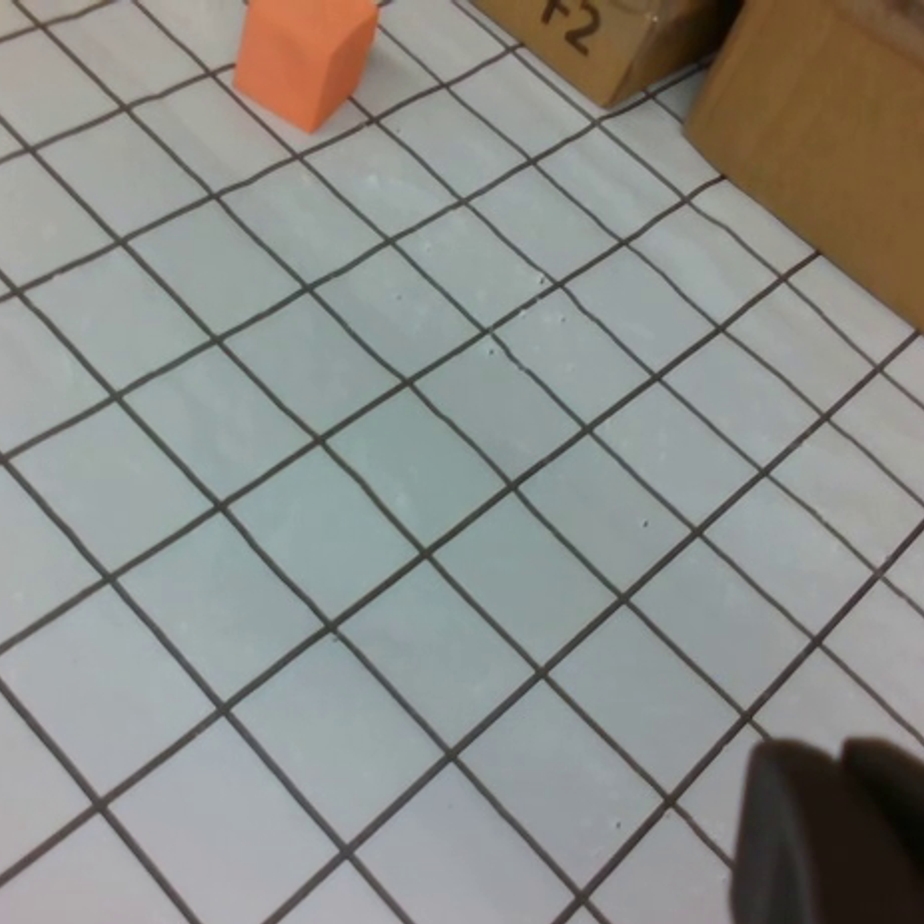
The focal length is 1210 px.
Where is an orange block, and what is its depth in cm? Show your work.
Location: (302, 54)
Opposite edges: (242, 45), (361, 70)
Size in the image = sqrt((361 - 242)^2 + (70 - 45)^2) = 122 px
Real size ≈ 4.3 cm
Distance from the camera = focal length * real size / size in the image = 1210 * 4.3 / 122 = 42.6 cm
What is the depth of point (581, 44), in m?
0.469
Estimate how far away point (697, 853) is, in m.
0.324
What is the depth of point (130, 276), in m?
0.382
